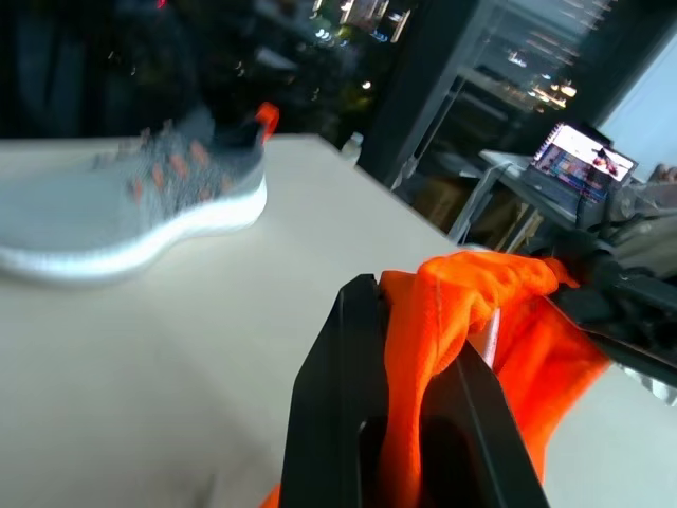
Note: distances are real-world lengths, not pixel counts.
Euclidean the spot at pixel <189, 229>–the spot at pixel <472, 289> = 13.9 inches
lens-to-grey shoe seen at <128, 206> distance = 12.9 inches
estimated depth of the spot at pixel <472, 289> = 2.8 inches
Distance (the grey shoe seen at <128, 206>, the spot at pixel <124, 228>) = 0.7 inches
lens-to-spot at pixel <172, 200> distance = 13.8 inches
